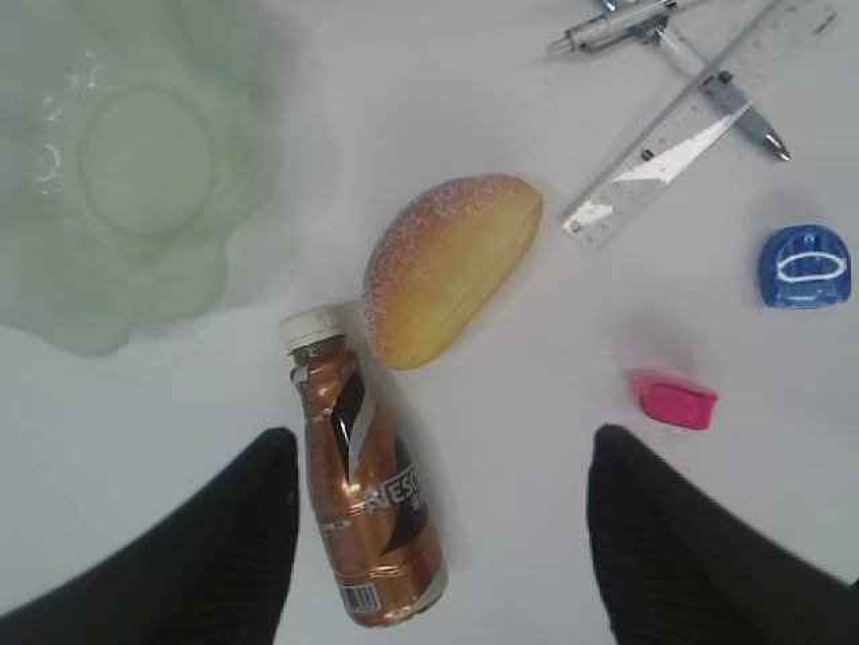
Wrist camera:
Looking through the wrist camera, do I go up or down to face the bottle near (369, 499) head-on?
down
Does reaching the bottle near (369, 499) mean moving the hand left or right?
left
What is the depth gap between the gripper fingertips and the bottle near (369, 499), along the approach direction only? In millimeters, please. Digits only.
171
